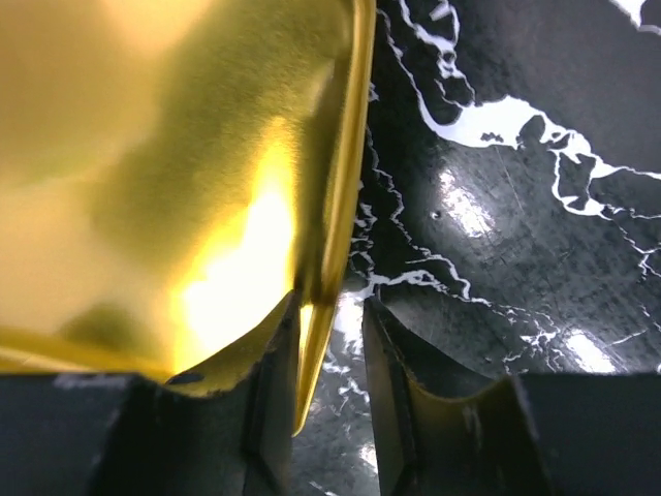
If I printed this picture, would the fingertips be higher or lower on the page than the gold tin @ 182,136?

Lower.

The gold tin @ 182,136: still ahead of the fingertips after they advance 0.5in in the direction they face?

Yes.

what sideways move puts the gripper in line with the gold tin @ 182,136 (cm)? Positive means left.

4.8

